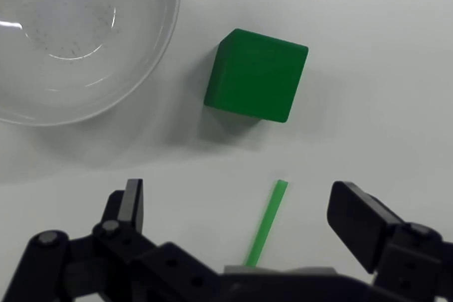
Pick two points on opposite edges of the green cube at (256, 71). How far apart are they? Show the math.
Real span ≈ 5.0 cm
Edge pixels: (245, 114), (266, 36)
Apparent span = sqrt((266 - 245)^2 + (114 - 36)^2) = 81 px
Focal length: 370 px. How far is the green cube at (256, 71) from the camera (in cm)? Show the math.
Depth = focal length * real span / apparent span = 370 * 5.0 / 81 = 22.8 cm
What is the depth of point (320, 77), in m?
0.284
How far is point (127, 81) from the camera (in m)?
0.233
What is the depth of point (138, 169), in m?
0.291
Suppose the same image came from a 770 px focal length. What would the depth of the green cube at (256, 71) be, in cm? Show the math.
Depth = focal length * real span / apparent span = 770 * 5.0 / 81 = 47.5 cm
